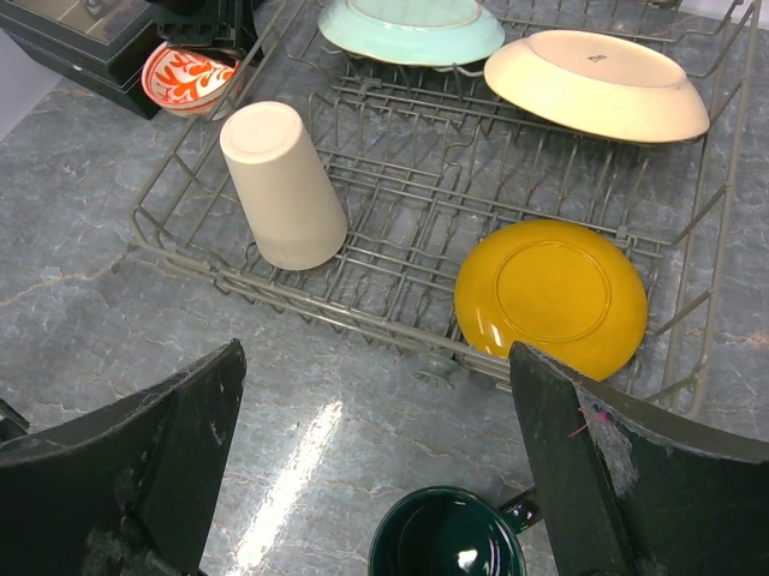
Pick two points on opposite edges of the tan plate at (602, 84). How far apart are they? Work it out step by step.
Real span ≈ 18.2 cm
Edges: (490, 58), (705, 109)
Apparent span = √((705 - 490)² + (109 - 58)²) = 221 px
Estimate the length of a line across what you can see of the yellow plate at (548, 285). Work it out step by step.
Real span ≈ 14.7 cm
Edges: (460, 271), (646, 316)
Apparent span = √((646 - 460)² + (316 - 271)²) = 191 px
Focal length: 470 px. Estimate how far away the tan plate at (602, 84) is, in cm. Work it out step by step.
Depth = focal length × real span / apparent span = 470 × 18.2 / 221 = 38.7 cm
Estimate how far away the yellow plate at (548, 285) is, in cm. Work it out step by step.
Depth = focal length × real span / apparent span = 470 × 14.7 / 191 = 36.2 cm
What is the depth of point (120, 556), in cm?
7.9
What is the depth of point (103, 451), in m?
0.075
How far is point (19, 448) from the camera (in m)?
0.073
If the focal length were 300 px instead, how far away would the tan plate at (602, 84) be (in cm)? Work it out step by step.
Depth = focal length × real span / apparent span = 300 × 18.2 / 221 = 24.7 cm
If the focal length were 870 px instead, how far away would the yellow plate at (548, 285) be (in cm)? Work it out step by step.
Depth = focal length × real span / apparent span = 870 × 14.7 / 191 = 67.0 cm
